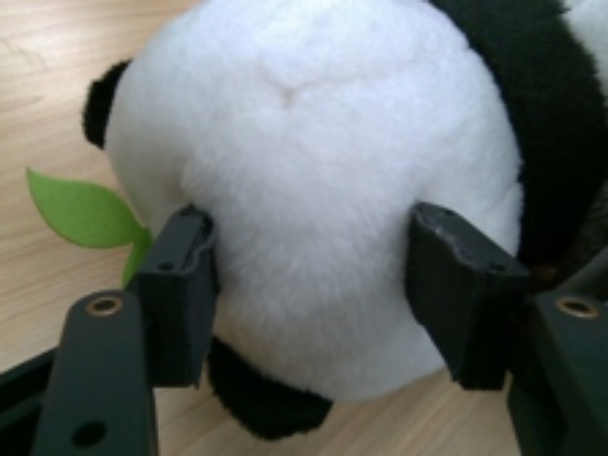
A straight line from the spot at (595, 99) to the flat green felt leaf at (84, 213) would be 7.3 inches long.
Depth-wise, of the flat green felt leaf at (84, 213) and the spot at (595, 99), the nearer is the spot at (595, 99).
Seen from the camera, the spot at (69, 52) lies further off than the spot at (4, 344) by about 3.3 inches.
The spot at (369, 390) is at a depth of 4.0 inches.
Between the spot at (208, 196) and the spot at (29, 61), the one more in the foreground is the spot at (208, 196).
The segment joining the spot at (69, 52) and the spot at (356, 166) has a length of 8.1 inches.
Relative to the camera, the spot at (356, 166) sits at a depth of 3.6 inches.
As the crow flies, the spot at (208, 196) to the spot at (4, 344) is 4.0 inches.
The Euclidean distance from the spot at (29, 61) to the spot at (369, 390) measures 9.0 inches.
